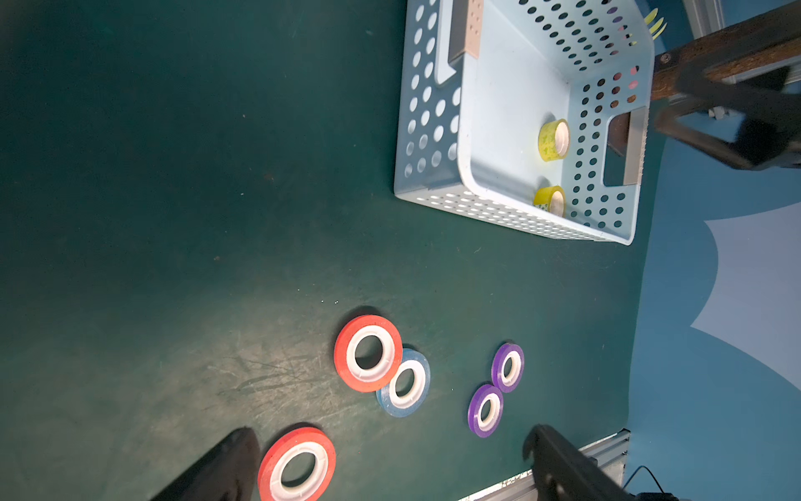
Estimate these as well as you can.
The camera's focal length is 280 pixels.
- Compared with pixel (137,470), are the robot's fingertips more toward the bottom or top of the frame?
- top
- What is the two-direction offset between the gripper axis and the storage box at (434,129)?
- right by 0.024m and up by 0.079m
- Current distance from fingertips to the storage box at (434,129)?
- 0.155m
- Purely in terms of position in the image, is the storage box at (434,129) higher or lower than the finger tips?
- higher
